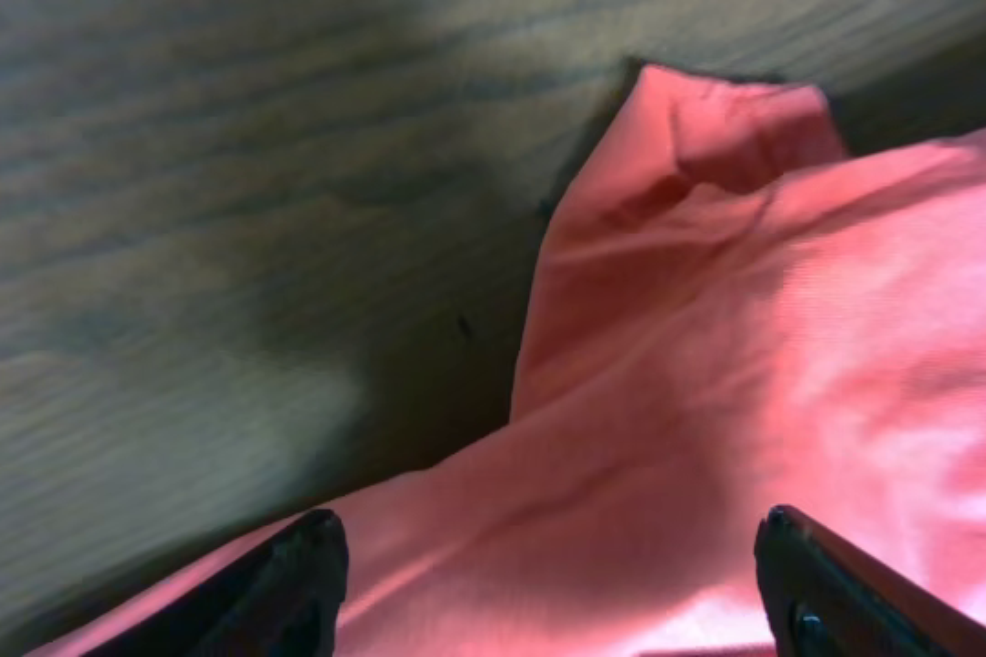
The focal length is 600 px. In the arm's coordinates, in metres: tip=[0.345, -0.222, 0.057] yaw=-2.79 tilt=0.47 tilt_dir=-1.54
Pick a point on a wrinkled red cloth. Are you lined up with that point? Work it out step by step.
Wrinkled red cloth: pixel (831, 329)
Where the gripper would land: (515, 457)
Offset right in the image ≈ 0.085 m
Offset up in the image ≈ 0.033 m
Image right, in the arm's axes = (cos(yaw), sin(yaw)) = (cos(-2.79), sin(-2.79)) = (-0.939, -0.344)
Image up, in the arm's axes = (-sin(yaw), cos(yaw)) = (0.344, -0.939)
Move = offset right × image right + offset up × image up = 0.085 × (-0.939, -0.344) + 0.033 × (0.344, -0.939) = (-0.068, -0.060) m
Target = tip + move = (0.345, -0.222) + (-0.068, -0.060) = (0.277, -0.282) m
Length of the move = √((-0.068)² + (-0.060)²) = 0.091 m
Lined up (within 0.02 m)? 0.091 ≥ 0.02, so no
